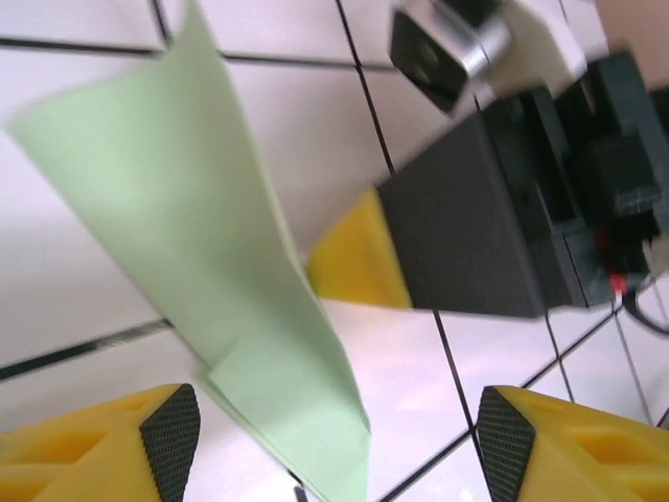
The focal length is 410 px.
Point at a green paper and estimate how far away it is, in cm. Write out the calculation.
Pixel: (147, 152)
Opposite edges: (111, 81), (367, 464)
Span in pixels = sqrt((367 - 111)^2 + (464 - 81)^2) = 461 px
Real span ≈ 17.9 cm
Depth = focal length * real span / span in pixels = 410 * 17.9 / 461 = 15.9 cm
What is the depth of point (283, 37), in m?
0.195
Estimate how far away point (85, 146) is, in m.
0.138
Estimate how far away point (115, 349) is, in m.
0.130
